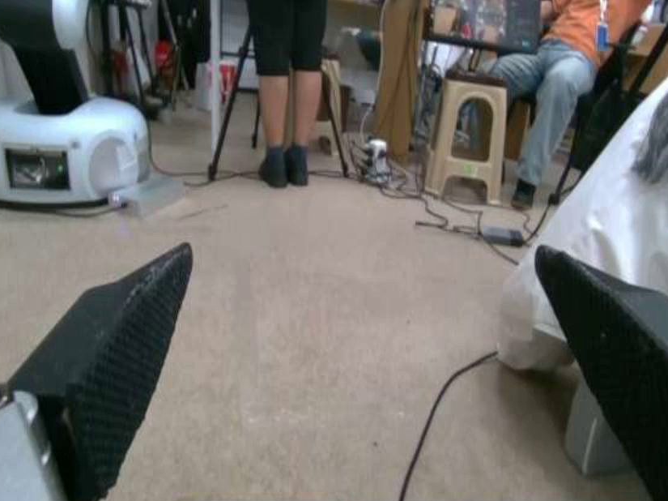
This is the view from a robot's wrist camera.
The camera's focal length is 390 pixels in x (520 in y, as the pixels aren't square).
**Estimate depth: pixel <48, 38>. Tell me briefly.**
Around 1.048 meters.

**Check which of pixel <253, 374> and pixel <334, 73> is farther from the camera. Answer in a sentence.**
Pixel <334, 73> is more distant.

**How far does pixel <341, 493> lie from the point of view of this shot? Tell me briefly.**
0.587 meters.

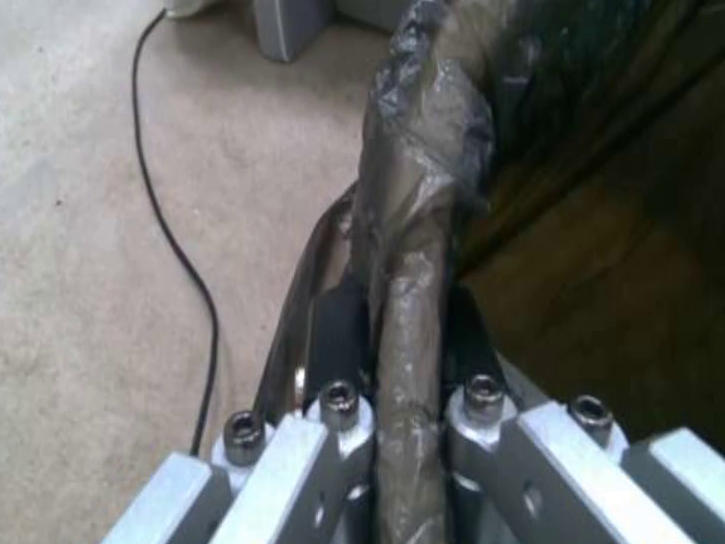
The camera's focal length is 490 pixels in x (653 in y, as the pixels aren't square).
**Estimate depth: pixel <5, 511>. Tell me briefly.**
Around 0.361 meters.

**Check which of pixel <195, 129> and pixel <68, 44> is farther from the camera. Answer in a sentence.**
Pixel <68, 44> is more distant.

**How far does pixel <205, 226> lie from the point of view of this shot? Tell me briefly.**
0.539 meters.

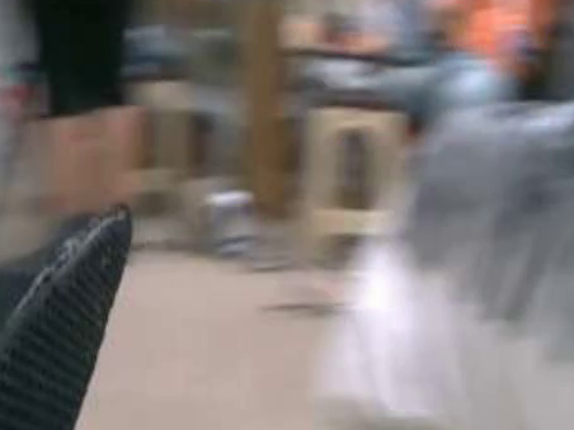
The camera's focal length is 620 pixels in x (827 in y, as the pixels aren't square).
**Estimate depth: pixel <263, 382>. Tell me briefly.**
Around 0.941 meters.

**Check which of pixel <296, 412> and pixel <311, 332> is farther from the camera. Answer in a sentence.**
Pixel <311, 332> is more distant.

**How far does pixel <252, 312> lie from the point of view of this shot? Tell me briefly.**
1.106 meters.

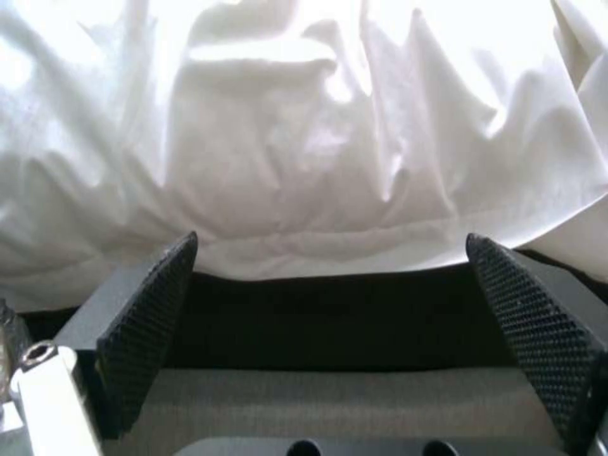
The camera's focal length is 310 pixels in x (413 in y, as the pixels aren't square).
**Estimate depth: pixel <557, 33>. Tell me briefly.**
Around 0.212 meters.

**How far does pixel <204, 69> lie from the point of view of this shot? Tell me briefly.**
0.197 meters.

